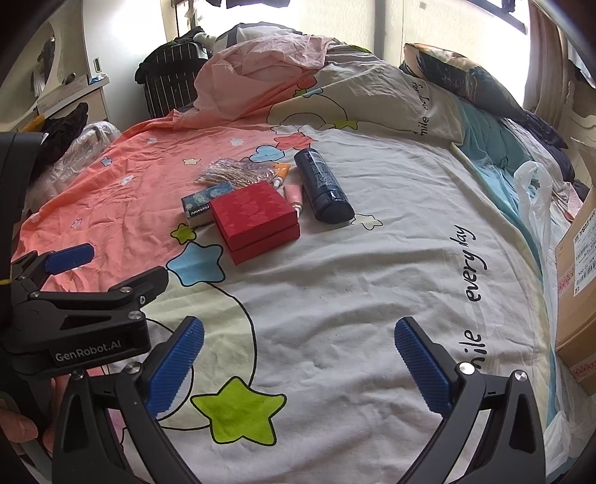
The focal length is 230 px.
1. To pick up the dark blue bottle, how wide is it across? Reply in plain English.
The true width of the dark blue bottle is 0.037 m.
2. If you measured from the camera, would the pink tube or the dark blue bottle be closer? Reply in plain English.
In this photo, of the pink tube and the dark blue bottle, the one closer to the camera is the dark blue bottle.
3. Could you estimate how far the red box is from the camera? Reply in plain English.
Judging by eye, the red box is 0.195 m from the camera.
